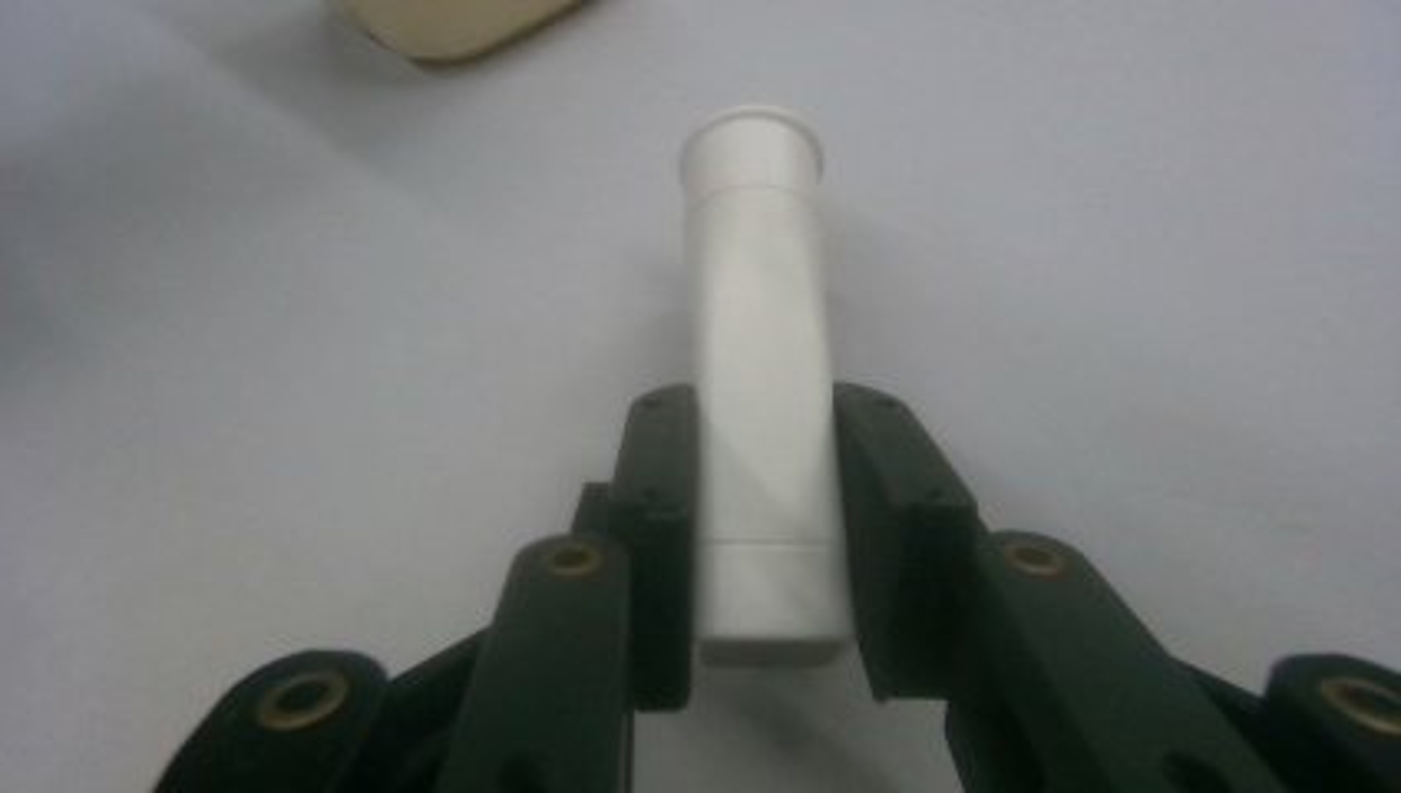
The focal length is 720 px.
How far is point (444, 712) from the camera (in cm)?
6.2
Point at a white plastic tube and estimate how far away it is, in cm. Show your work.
Pixel: (758, 355)
Endpoints: (698, 387), (830, 383)
Apparent size = √((830 - 698)² + (387 - 383)²) = 132 px
True size ≈ 1.6 cm
Depth = focal length · true size / apparent size = 720 · 1.6 / 132 = 8.7 cm
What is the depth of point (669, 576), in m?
0.069
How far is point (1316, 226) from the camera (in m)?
0.147
